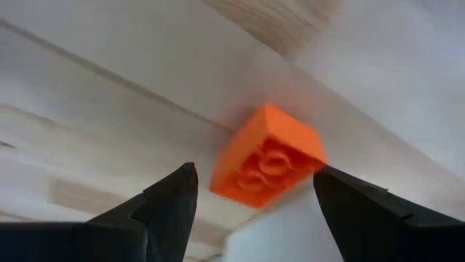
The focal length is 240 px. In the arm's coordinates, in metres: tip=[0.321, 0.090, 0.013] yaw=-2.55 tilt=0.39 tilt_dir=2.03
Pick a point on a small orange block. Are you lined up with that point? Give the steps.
Small orange block: pixel (272, 156)
Where the gripper would land: (259, 173)
Gap right in the image ≈ 0.003 m
Gap up in the image ≈ 0.016 m
Image right, in the arm's axes = (cos(yaw), sin(yaw)) = (cos(-2.55), sin(-2.55)) = (-0.830, -0.558)
Image up, in the arm's axes = (-sin(yaw), cos(yaw)) = (0.558, -0.830)
Move = gap right × image right + gap up × image up = 0.003 × (-0.830, -0.558) + 0.016 × (0.558, -0.830) = (0.006, -0.015) m
Goal = tip + move = (0.321, 0.090) + (0.006, -0.015) = (0.327, 0.075) m
Length of the move = √(0.006² + (-0.015)²) = 0.016 m
Lined up (within 0.02 m)? 0.016 < 0.02, so yes
